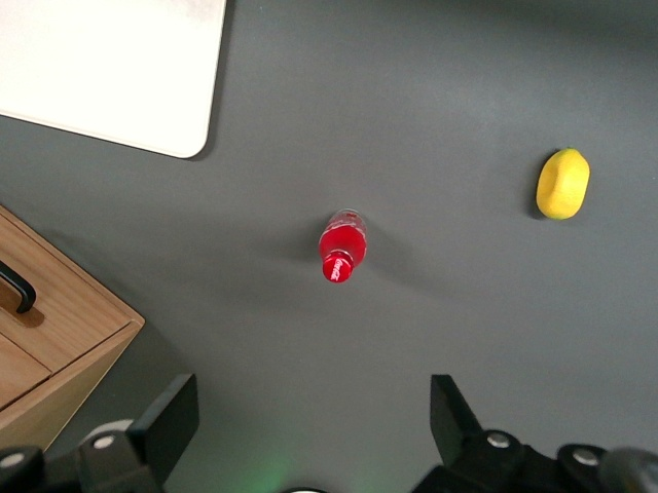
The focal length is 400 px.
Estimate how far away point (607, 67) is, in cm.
47.3
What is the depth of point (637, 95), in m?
0.48
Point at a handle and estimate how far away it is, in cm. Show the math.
Pixel: (28, 295)
Edges: (10, 267), (29, 309)
Span in the image = √((29 - 10)² + (309 - 267)²) = 46 px
Physical span ≈ 5.4 cm
Depth = focal length × physical span / span in the image = 400 × 5.4 / 46 = 47.0 cm
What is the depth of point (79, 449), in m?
0.10
